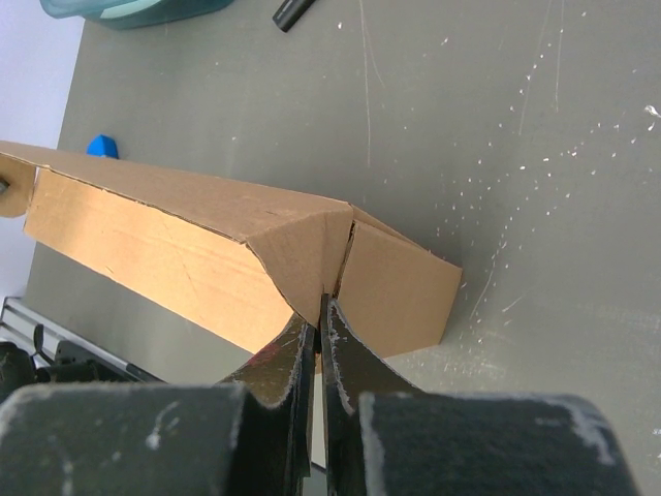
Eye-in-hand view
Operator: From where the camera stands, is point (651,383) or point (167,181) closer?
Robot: Point (167,181) sits closer.
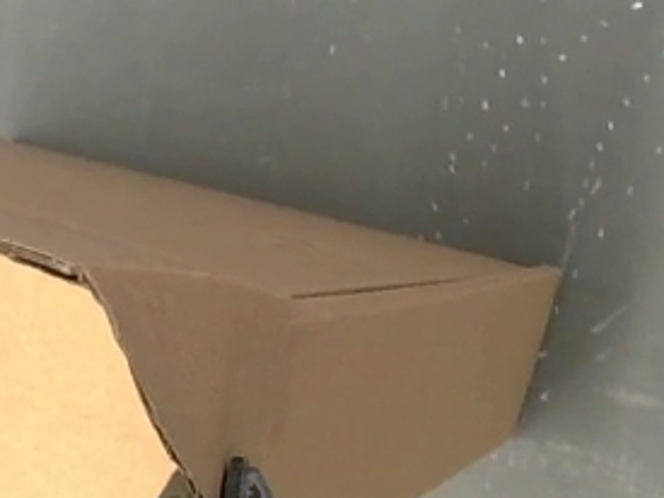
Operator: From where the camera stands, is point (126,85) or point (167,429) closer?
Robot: Point (167,429) sits closer.
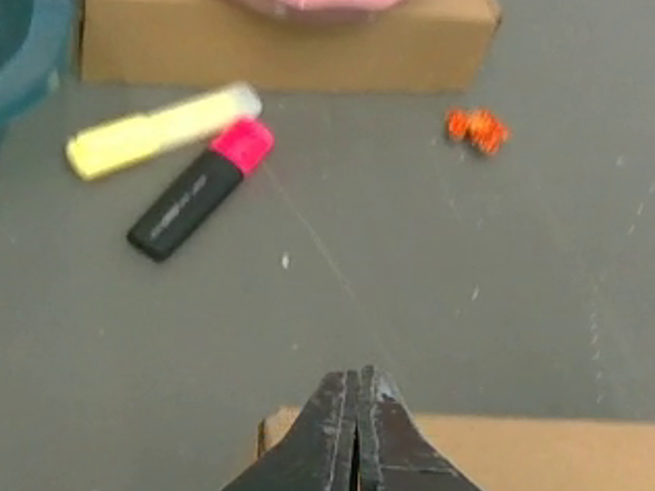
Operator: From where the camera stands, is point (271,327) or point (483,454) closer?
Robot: Point (483,454) sits closer.
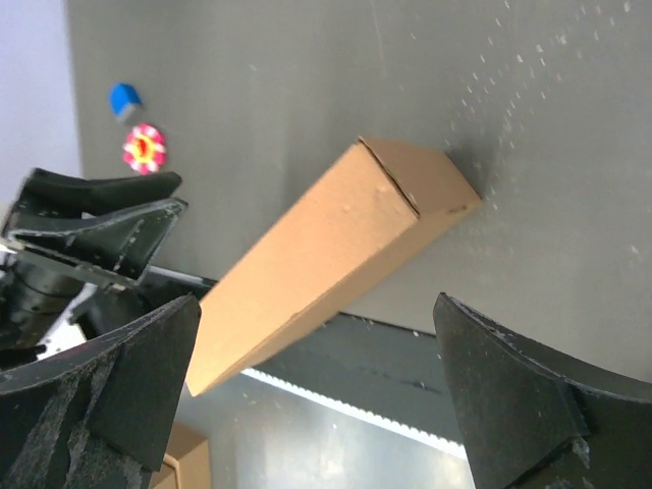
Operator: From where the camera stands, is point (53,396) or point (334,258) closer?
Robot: Point (53,396) sits closer.
